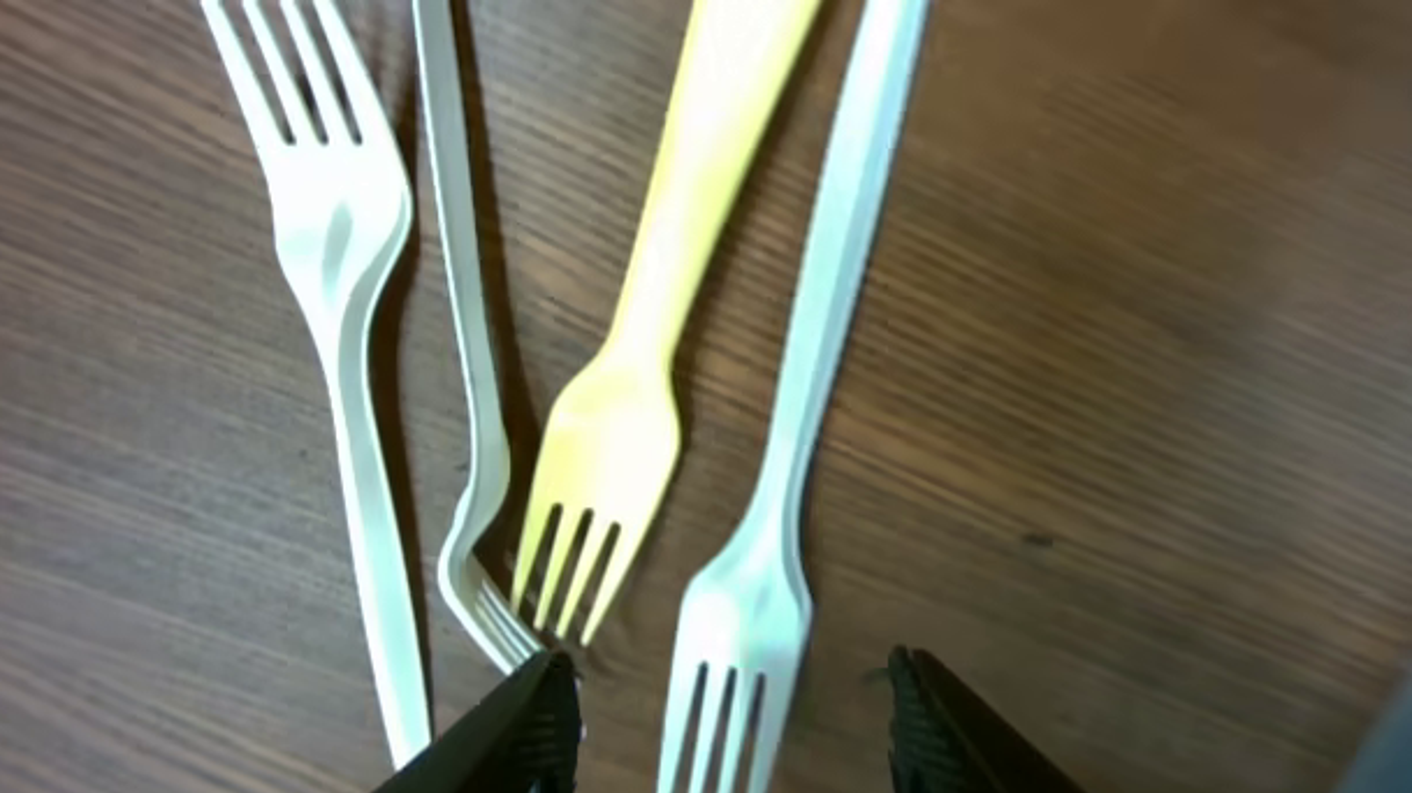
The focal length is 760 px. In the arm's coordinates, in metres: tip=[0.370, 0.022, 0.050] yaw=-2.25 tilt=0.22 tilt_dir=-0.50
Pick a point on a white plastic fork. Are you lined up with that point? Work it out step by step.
White plastic fork: at (747, 601)
Spot straight below the gripper: (748, 516)
Offset right in the picture ≈ 0.000 m
Offset up in the picture ≈ -0.018 m
Picture right, in the arm's axes = (cos(yaw), sin(yaw)) = (cos(-2.25), sin(-2.25)) = (-0.628, -0.778)
Picture up, in the arm's axes = (-sin(yaw), cos(yaw)) = (0.778, -0.628)
Move = offset right · picture right + offset up · picture up = 0.000 · (-0.628, -0.778) + (-0.018) · (0.778, -0.628) = (-0.014, 0.011) m
Goal = tip + move = (0.370, 0.022) + (-0.014, 0.011) = (0.356, 0.033) m
Distance to move = √((-0.014)² + 0.011²) = 0.018 m
Lined up (within 0.02 m)? 0.018 < 0.02, so yes
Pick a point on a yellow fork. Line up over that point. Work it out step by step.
Yellow fork: at (608, 455)
Spot straight below the gripper: (748, 516)
Offset right in the picture ≈ -0.027 m
Offset up in the picture ≈ 0.013 m
Picture right, in the arm's axes = (cos(yaw), sin(yaw)) = (cos(-2.25), sin(-2.25)) = (-0.628, -0.778)
Picture up, in the arm's axes = (-sin(yaw), cos(yaw)) = (0.778, -0.628)
Move = offset right · picture right + offset up · picture up = -0.027 · (-0.628, -0.778) + 0.013 · (0.778, -0.628) = (0.027, 0.013) m
Goal = tip + move = (0.370, 0.022) + (0.027, 0.013) = (0.397, 0.035) m
Distance to move = √(0.027² + 0.013²) = 0.030 m
Already lined up (within 0.02 m)? 0.030 ≥ 0.02, so no
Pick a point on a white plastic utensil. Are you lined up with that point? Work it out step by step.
White plastic utensil: at (469, 321)
Spot straight below the gripper: (748, 516)
Offset right in the picture ≈ -0.055 m
Offset up in the picture ≈ 0.039 m
Picture right, in the arm's axes = (cos(yaw), sin(yaw)) = (cos(-2.25), sin(-2.25)) = (-0.628, -0.778)
Picture up, in the arm's axes = (-sin(yaw), cos(yaw)) = (0.778, -0.628)
Move = offset right · picture right + offset up · picture up = -0.055 · (-0.628, -0.778) + 0.039 · (0.778, -0.628) = (0.065, 0.018) m
Goal = tip + move = (0.370, 0.022) + (0.065, 0.018) = (0.435, 0.040) m
Distance to move = √(0.065² + 0.018²) = 0.067 m
Lined up (within 0.02 m)? 0.067 ≥ 0.02, so no
